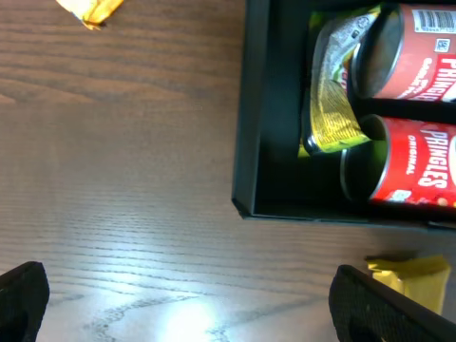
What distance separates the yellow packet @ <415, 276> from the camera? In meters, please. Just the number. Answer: 0.250
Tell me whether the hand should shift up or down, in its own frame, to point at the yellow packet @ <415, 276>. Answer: down
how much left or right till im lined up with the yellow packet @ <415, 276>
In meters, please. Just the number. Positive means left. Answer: -0.188
